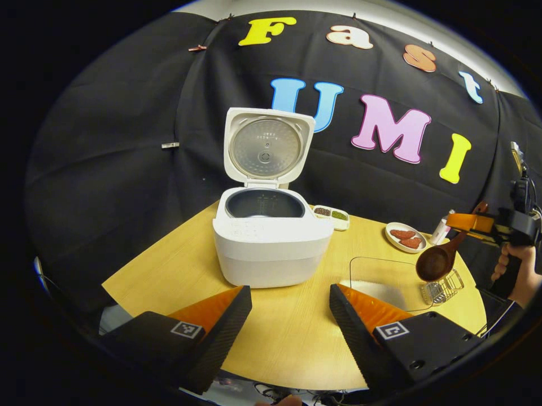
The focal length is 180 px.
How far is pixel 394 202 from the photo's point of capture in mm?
698

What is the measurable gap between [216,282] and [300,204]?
31.0cm

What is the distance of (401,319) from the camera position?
0.06 meters

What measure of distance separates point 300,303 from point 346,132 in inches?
29.14

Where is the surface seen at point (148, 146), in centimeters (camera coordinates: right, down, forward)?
(-60.9, -31.2, 69.7)

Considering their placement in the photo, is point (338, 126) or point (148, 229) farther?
point (148, 229)

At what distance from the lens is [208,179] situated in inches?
37.38

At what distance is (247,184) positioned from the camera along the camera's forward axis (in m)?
0.54

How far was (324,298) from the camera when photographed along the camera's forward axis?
0.35 m

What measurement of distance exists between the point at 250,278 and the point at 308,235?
0.516ft

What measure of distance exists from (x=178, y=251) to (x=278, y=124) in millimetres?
483

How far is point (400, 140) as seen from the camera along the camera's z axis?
0.60 meters

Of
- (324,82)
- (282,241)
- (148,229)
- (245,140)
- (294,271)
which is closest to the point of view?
(282,241)

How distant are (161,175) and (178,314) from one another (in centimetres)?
95.5

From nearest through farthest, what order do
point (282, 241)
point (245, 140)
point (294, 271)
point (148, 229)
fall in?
point (282, 241)
point (294, 271)
point (245, 140)
point (148, 229)

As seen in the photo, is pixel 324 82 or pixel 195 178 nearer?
pixel 324 82

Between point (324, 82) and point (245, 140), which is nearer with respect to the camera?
point (245, 140)

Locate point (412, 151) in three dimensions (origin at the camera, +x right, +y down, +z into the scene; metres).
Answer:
(0.618, -0.269, 0.583)

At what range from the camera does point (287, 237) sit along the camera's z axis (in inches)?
11.49

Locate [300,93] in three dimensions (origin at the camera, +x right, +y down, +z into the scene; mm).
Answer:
(118, -560, 665)

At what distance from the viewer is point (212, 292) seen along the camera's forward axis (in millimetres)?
347

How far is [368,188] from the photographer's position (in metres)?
0.73

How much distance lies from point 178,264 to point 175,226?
2.352 ft
